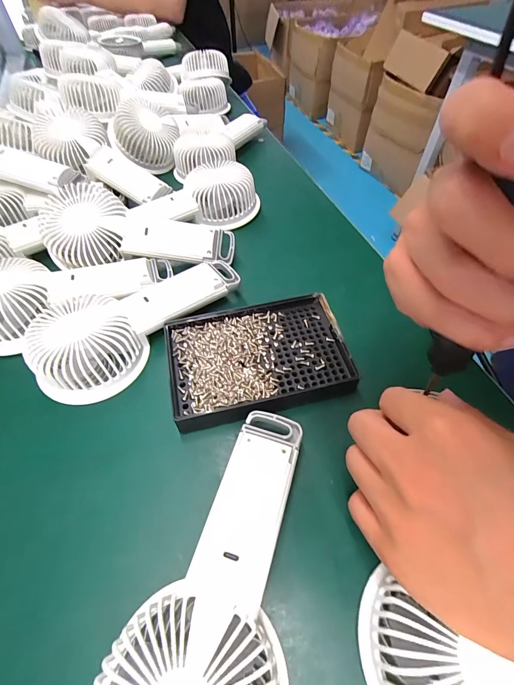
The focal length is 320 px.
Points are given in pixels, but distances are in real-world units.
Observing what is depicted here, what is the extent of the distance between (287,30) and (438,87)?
1.334 meters

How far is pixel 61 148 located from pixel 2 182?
72 millimetres

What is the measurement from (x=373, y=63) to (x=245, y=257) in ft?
5.697

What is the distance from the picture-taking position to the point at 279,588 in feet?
0.601

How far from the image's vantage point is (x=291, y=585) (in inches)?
7.27

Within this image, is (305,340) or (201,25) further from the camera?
(201,25)

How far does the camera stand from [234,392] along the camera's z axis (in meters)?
0.230

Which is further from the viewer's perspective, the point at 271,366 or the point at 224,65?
the point at 224,65

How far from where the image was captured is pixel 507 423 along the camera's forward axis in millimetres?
241

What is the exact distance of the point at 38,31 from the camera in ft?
1.737

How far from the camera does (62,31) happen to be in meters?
0.545

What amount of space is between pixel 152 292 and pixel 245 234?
5.88 inches

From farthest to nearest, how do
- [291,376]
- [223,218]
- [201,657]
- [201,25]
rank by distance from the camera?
[201,25] → [223,218] → [291,376] → [201,657]

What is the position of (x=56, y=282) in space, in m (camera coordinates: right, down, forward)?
(-0.174, -0.052, 0.280)

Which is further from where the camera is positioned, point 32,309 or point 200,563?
point 32,309

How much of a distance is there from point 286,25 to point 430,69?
1.127 metres

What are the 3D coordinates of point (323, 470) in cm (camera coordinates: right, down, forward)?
(4.6, 8.8, 21.9)

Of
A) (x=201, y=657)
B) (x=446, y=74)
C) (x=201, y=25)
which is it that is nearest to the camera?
(x=201, y=657)

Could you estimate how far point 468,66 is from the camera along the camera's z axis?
37.89 inches

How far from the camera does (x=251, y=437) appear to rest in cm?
20.7

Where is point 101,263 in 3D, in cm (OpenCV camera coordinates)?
(-14.8, -7.5, 30.6)

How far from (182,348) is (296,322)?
0.098 m

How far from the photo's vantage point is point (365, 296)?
0.312 meters
